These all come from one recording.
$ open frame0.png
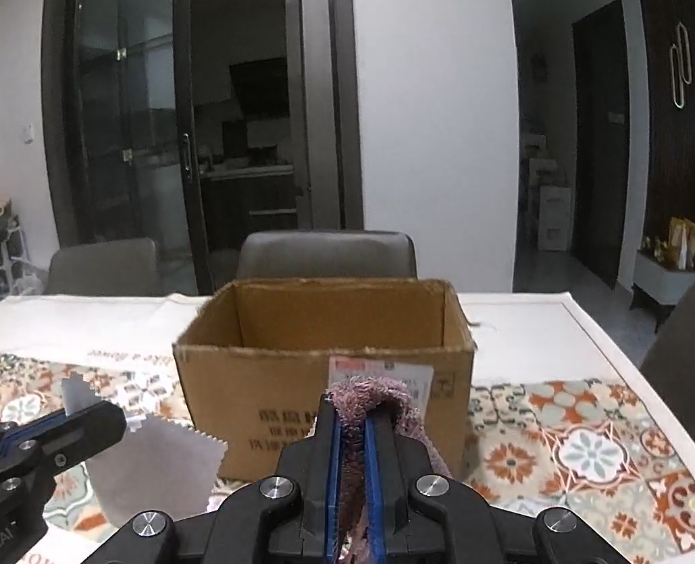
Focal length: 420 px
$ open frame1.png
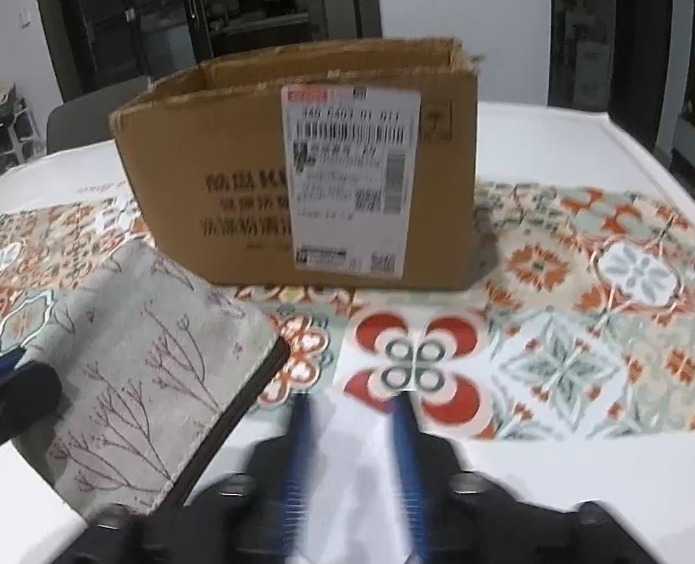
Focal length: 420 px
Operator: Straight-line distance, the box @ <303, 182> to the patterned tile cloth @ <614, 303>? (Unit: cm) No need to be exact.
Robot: 23 centimeters.
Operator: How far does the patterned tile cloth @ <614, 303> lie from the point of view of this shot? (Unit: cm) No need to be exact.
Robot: 26 centimeters.
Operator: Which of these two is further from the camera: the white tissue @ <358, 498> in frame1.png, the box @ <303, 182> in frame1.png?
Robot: The box.
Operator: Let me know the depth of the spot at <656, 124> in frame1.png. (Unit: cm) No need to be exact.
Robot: 207 centimeters.
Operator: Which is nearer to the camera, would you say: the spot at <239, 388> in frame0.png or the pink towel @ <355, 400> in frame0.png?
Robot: The pink towel @ <355, 400> in frame0.png.
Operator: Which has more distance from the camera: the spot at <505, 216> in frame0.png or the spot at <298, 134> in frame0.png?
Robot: The spot at <298, 134> in frame0.png.
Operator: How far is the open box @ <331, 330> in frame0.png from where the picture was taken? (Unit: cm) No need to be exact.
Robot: 45 centimeters.
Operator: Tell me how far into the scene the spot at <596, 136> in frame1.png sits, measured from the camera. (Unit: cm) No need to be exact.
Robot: 51 centimeters.
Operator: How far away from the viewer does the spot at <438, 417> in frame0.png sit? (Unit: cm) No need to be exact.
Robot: 30 centimeters.
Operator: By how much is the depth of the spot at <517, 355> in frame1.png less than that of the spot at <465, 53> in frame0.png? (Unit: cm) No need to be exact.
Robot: 107 centimeters.
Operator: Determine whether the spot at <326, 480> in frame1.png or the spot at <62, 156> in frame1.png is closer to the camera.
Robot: The spot at <326, 480> in frame1.png.
